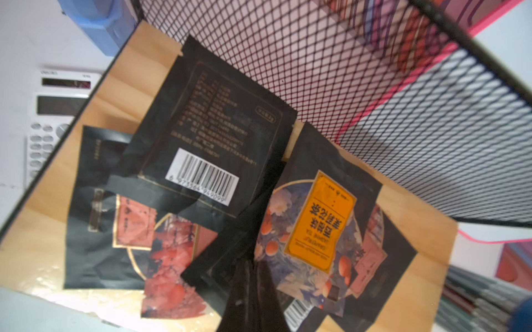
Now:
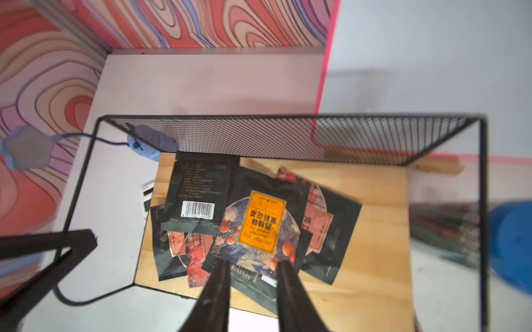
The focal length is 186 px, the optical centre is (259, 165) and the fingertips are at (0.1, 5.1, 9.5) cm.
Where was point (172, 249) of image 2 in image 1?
[119, 232]
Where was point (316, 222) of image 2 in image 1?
[367, 259]
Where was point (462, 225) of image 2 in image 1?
[479, 300]
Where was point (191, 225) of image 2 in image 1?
[181, 203]
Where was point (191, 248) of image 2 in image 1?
[166, 246]
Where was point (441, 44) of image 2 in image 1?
out of view
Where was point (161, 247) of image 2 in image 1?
[90, 221]
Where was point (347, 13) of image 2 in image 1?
out of view
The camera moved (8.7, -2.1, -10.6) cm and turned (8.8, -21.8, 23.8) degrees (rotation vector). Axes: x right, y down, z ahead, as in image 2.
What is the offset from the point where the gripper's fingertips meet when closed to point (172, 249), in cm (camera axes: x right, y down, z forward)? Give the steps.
Same point in image 1: (119, 232)
Lens distortion: small
With the camera's turn undone = (119, 232) rotated by (-8.8, 21.8, -23.8) degrees = (239, 287)
Parallax in x = 239 - 172 = 67 px
Pixels from centre = 239 - 259 = -20 px
Depth = (focal length * move right - pixels from centre * move ahead) / parallax = (186 * 8.7 - (-20) * (-10.6)) / 67 = (1618.2 - 212) / 67 = 1406.2 / 67 = 21.0 cm
Right of the camera: about -9.7 cm
Down from the camera: about 8.8 cm
From the fingertips = (right, down, depth) - fingertips = (-9.7, 8.8, 21.0) - (0.1, 5.1, 9.5) = (-9.8, 3.7, 11.5) cm
Is that point where the fingertips would close? no
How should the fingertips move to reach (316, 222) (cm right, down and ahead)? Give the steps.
Same point in image 1: (367, 259)
Lens distortion: small
With the camera's turn undone = (367, 259) rotated by (-8.8, 21.8, -23.8) degrees = (581, 250)
Parallax in x = 581 - 316 = 265 px
Pixels from centre = 581 - 259 = 322 px
Depth = (focal length * move right - pixels from centre * move ahead) / parallax = (186 * 8.7 - 322 * (-10.6)) / 265 = (1618.2 - (-3413.2)) / 265 = 5031.4 / 265 = 19.0 cm
Right of the camera: about 5.9 cm
Down from the camera: about 5.4 cm
From the fingertips = (right, down, depth) - fingertips = (5.9, 5.4, 19.0) - (0.1, 5.1, 9.5) = (5.8, 0.3, 9.5) cm
Is that point where the fingertips would close? no
